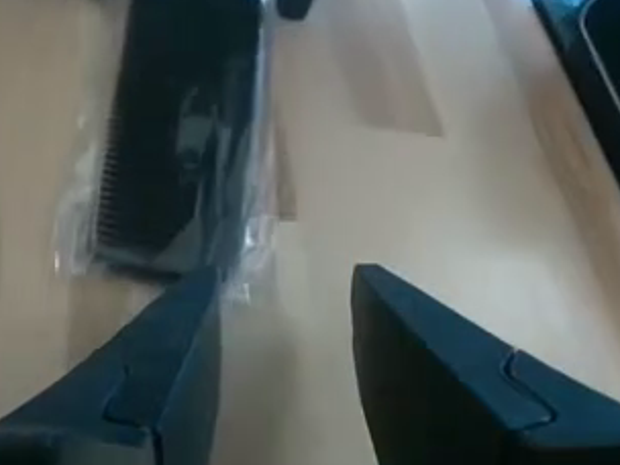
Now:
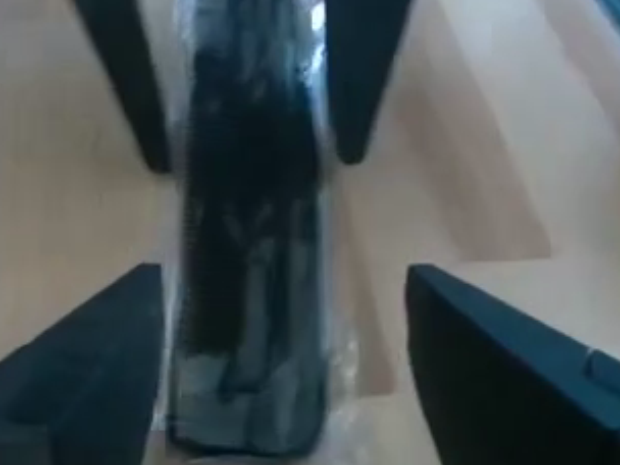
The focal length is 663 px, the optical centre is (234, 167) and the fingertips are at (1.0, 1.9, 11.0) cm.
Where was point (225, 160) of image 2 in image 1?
[167, 10]
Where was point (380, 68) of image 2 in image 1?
out of view
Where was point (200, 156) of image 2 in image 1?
[142, 1]
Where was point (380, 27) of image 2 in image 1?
out of view
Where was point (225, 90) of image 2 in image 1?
out of view
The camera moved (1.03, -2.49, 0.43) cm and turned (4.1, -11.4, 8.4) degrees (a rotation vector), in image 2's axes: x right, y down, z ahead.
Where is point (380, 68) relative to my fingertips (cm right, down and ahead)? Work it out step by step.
Match in image 1: out of view, so can't triangulate
Depth by eye ≈ 13.4 cm
Right of the camera = (x - centre x) * depth / focal length = (380 - 234) * 13.4 / 663 = 3.0 cm
Down from the camera = (y - centre y) * depth / focal length = (68 - 167) * 13.4 / 663 = -2.0 cm
Offset = (right, down, depth) - fingertips = (3.0, -2.0, 13.4) - (1.0, 1.9, 11.0) = (2.0, -3.9, 2.4) cm
Would closing now pinch that exact spot? no
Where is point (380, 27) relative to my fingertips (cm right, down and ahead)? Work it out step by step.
Match in image 1: out of view, so can't triangulate
Depth by eye ≈ 13.0 cm
Right of the camera = (x - centre x) * depth / focal length = (380 - 234) * 13.0 / 663 = 2.9 cm
Down from the camera = (y - centre y) * depth / focal length = (27 - 167) * 13.0 / 663 = -2.7 cm
Offset = (right, down, depth) - fingertips = (2.9, -2.7, 13.0) - (1.0, 1.9, 11.0) = (1.9, -4.6, 2.0) cm
Would closing now pinch that exact spot? no
